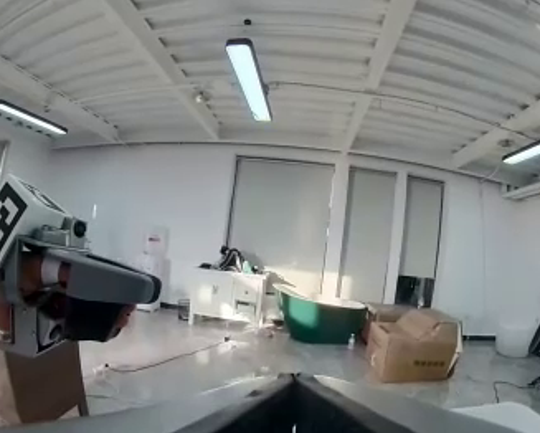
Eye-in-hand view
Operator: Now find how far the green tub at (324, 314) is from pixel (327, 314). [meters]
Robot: 0.04 m.
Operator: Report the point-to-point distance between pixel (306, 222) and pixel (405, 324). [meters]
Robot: 2.05 m.
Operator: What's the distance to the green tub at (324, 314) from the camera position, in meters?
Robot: 2.89 m.
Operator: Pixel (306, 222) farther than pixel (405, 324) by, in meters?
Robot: 1.46 m.
